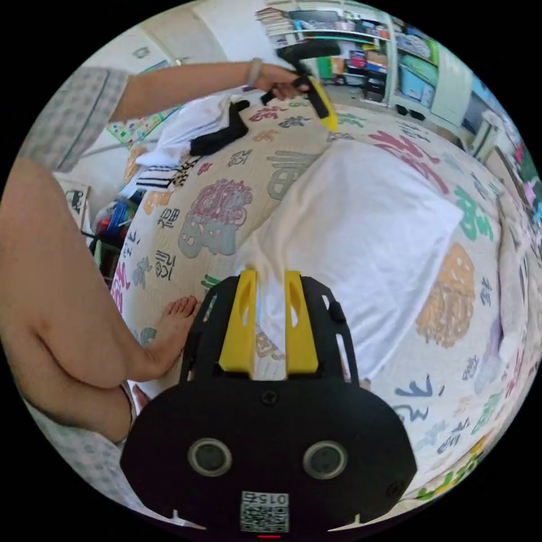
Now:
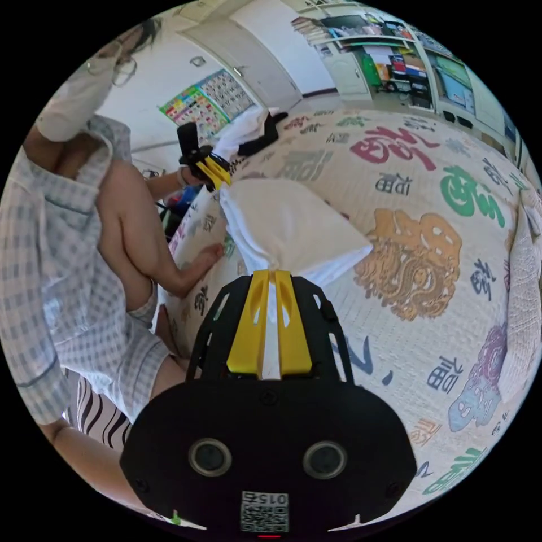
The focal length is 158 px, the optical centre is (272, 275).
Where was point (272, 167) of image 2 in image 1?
[256, 173]
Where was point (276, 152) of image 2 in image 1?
[253, 151]
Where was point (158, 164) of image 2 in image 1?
[83, 180]
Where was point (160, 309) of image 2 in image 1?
[135, 389]
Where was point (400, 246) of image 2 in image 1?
[442, 285]
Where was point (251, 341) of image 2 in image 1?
moved
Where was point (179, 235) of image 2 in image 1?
[121, 280]
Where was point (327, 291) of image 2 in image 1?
[397, 351]
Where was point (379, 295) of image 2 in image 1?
[434, 337]
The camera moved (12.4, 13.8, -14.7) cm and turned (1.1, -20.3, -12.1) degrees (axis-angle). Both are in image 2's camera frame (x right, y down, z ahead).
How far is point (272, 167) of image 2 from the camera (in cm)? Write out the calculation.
Match in image 1: (256, 173)
Lens distortion: too large to triangulate
Estimated depth ≈ 46.0 cm
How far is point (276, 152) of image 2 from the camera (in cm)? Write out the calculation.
Match in image 1: (253, 151)
Lens distortion: too large to triangulate
Estimated depth ≈ 48.6 cm
